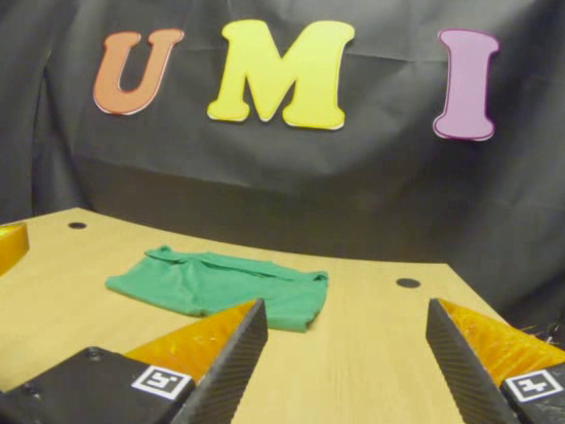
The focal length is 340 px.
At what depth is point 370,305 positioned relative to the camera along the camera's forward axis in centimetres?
57.5

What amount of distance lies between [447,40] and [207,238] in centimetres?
83.9

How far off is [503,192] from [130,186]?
986 millimetres

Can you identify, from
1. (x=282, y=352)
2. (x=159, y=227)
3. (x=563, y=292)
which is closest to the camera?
(x=282, y=352)

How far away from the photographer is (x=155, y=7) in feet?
2.651

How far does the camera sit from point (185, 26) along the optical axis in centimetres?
79.1

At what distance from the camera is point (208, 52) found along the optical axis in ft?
2.550

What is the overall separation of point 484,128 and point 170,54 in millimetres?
868

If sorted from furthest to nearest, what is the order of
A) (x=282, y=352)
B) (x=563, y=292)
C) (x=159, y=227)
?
(x=159, y=227)
(x=563, y=292)
(x=282, y=352)

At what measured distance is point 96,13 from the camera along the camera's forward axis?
33.12 inches

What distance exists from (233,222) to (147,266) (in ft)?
0.899

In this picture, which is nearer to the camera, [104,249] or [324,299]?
[324,299]

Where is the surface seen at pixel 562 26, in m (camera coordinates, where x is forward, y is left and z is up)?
(0.473, -0.706, 0.526)

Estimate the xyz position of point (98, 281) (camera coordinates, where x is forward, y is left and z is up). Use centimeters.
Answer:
(54.9, 36.0, -16.5)

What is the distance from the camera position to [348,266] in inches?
30.24

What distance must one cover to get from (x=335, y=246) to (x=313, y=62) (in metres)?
0.522

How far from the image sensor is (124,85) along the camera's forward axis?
2.771ft

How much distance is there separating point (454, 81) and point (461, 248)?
1.541 ft

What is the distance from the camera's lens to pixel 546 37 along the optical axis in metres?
0.514

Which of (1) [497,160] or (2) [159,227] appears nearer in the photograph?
(1) [497,160]

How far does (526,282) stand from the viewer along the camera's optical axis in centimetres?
64.0

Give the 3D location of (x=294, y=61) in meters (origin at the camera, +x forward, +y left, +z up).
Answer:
(0.722, -0.017, 0.413)

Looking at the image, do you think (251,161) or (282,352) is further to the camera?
(251,161)
